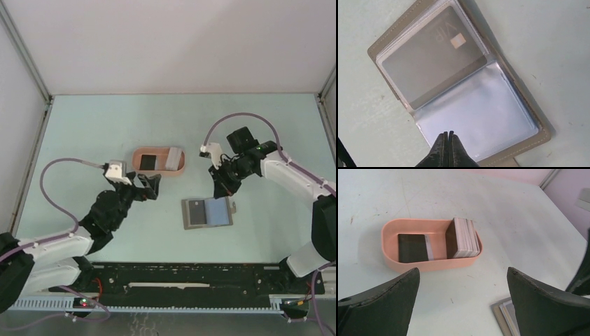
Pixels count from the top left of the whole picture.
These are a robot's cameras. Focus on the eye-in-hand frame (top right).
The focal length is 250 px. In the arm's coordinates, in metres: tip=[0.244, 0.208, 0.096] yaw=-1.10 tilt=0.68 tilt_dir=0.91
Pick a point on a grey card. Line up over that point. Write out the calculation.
Grey card: pixel (432, 58)
Where the gripper would land: (476, 107)
Gap right in the picture ≈ -0.039 m
Gap up in the picture ≈ 0.040 m
Picture right, in the arm's axes = (cos(yaw), sin(yaw)) = (cos(-1.10), sin(-1.10)) = (0.454, -0.891)
Picture up, in the arm's axes = (-sin(yaw), cos(yaw)) = (0.891, 0.454)
Move = gap right × picture right + gap up × picture up = -0.039 × (0.454, -0.891) + 0.040 × (0.891, 0.454) = (0.018, 0.053) m
Target = tip + move = (0.244, 0.208) + (0.018, 0.053) = (0.262, 0.261) m
Length of the move = √(0.018² + 0.053²) = 0.056 m
Lined up before the move (within 0.02 m)? 0.056 ≥ 0.02, so no
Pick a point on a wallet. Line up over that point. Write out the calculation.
Wallet: pixel (528, 123)
Where the gripper would land: (476, 107)
Gap right in the picture ≈ 0.044 m
Gap up in the picture ≈ -0.011 m
Picture right, in the arm's axes = (cos(yaw), sin(yaw)) = (cos(-1.10), sin(-1.10)) = (0.454, -0.891)
Picture up, in the arm's axes = (-sin(yaw), cos(yaw)) = (0.891, 0.454)
Move = gap right × picture right + gap up × picture up = 0.044 × (0.454, -0.891) + (-0.011) × (0.891, 0.454) = (0.010, -0.044) m
Target = tip + move = (0.244, 0.208) + (0.010, -0.044) = (0.254, 0.164) m
Length of the move = √(0.010² + (-0.044)²) = 0.045 m
Lined up before the move (within 0.02 m)? 0.045 ≥ 0.02, so no
